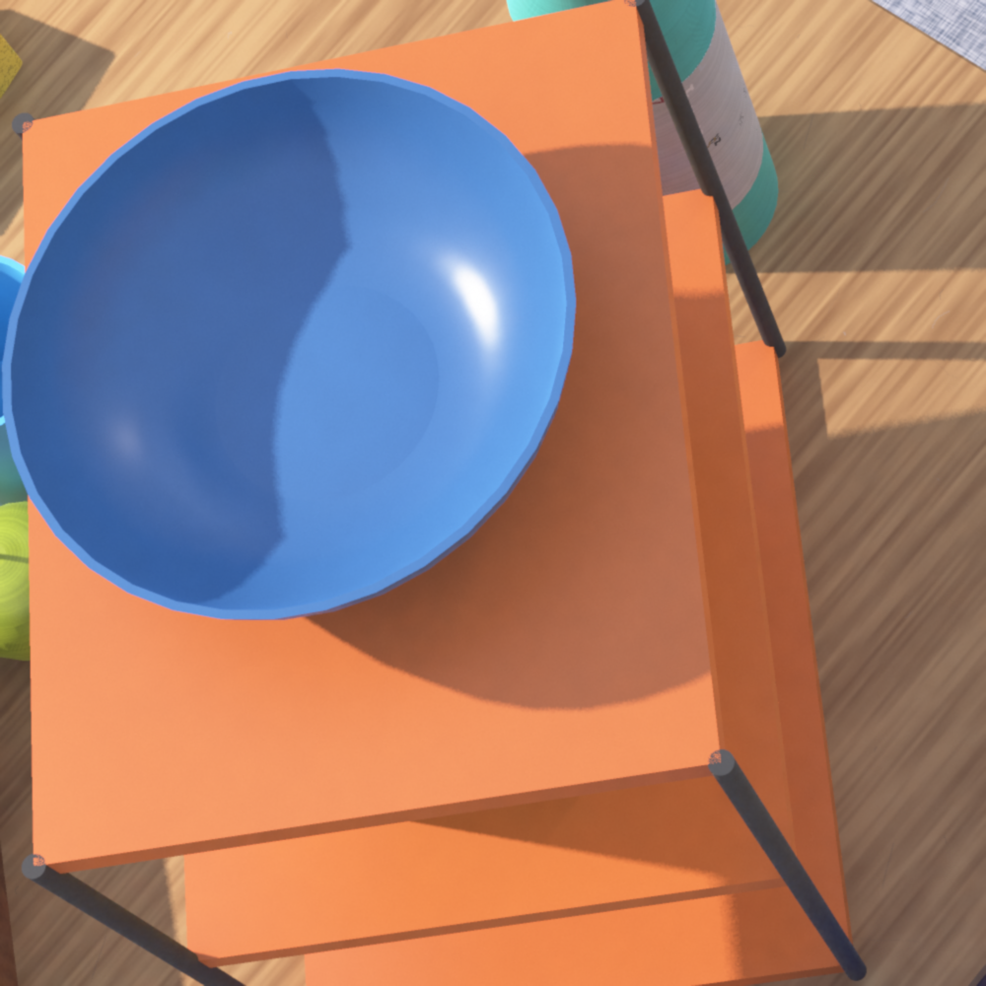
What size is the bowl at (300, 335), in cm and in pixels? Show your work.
Physical span ≈ 18.8 cm
Endpoints: (79, 557), (503, 133)
Span in the image = √((503 - 79)² + (557 - 133)²) = 600 px
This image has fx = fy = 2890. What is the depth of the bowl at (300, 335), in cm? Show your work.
Distance = focal length × physical span / span in the image = 2890 × 18.8 / 600 = 90.6 cm
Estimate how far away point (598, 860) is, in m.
1.016
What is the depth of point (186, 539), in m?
0.927
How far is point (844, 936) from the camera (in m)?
1.078
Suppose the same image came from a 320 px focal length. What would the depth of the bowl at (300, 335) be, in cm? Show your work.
Distance = focal length × physical span / span in the image = 320 × 18.8 / 600 = 10.0 cm
